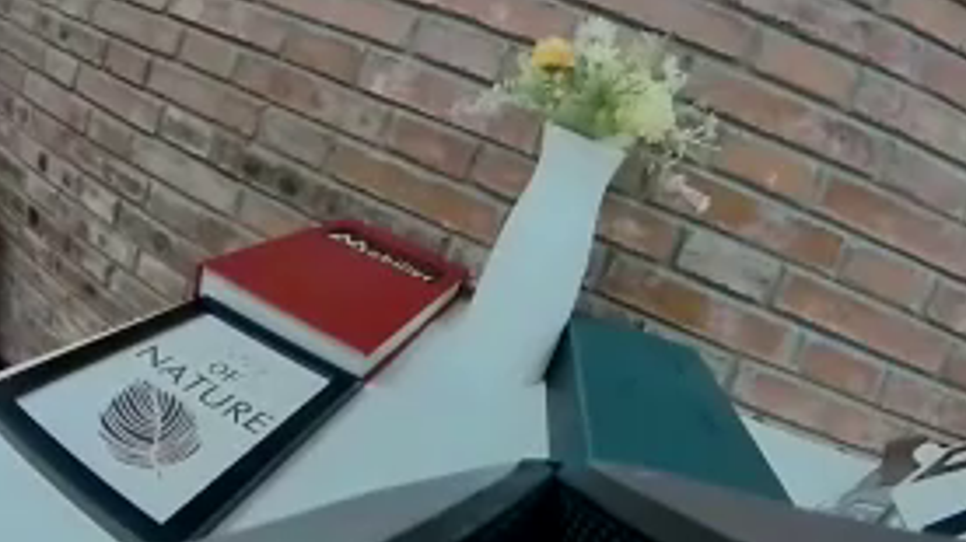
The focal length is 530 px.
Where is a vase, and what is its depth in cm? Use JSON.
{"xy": [526, 291], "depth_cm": 47.0}
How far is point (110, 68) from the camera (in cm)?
70.7
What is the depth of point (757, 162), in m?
0.55
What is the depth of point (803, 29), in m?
0.52
